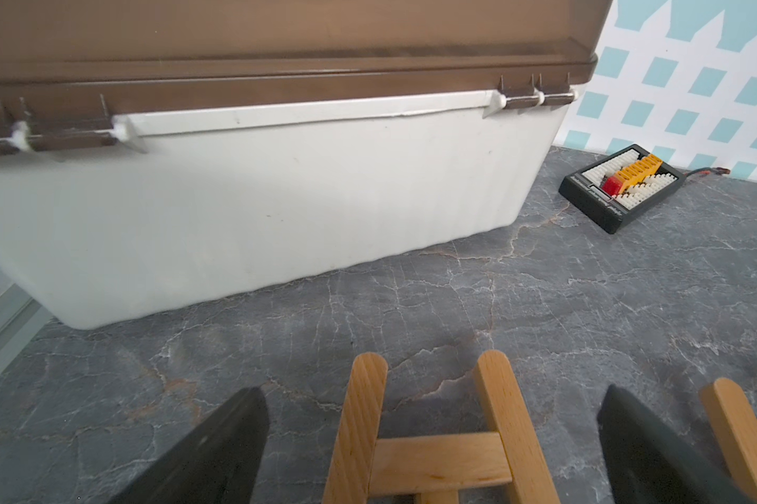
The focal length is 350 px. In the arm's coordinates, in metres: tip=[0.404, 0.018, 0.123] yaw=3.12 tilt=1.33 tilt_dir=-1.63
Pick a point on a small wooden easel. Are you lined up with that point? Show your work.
Small wooden easel: pixel (423, 466)
Spot straight below the gripper: (399, 494)
Error right in the image ≈ 0.010 m
Error up in the image ≈ 0.010 m
Image right, in the arm's axes = (cos(yaw), sin(yaw)) = (cos(3.12), sin(3.12)) = (-1.000, 0.022)
Image up, in the arm's axes = (-sin(yaw), cos(yaw)) = (-0.022, -1.000)
Move = error right * image right + error up * image up = 0.010 * (-1.000, 0.022) + 0.010 * (-0.022, -1.000) = (-0.010, -0.010) m
New position = tip + move = (0.404, 0.018) + (-0.010, -0.010) = (0.394, 0.008) m
Length of the move = sqrt((-0.010)^2 + (-0.010)^2) = 0.014 m
Lined up (within 0.02 m)? 0.014 < 0.02, so yes
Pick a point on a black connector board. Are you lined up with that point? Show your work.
Black connector board: pixel (602, 207)
Spot straight below the gripper: (399, 494)
Error right in the image ≈ 0.175 m
Error up in the image ≈ 0.212 m
Image right, in the arm's axes = (cos(yaw), sin(yaw)) = (cos(3.12), sin(3.12)) = (-1.000, 0.022)
Image up, in the arm's axes = (-sin(yaw), cos(yaw)) = (-0.022, -1.000)
Move = error right * image right + error up * image up = 0.175 * (-1.000, 0.022) + 0.212 * (-0.022, -1.000) = (-0.180, -0.208) m
New position = tip + move = (0.404, 0.018) + (-0.180, -0.208) = (0.224, -0.190) m
Length of the move = sqrt((-0.180)^2 + (-0.208)^2) = 0.275 m
Lined up (within 0.02 m)? 0.275 >= 0.02, so no
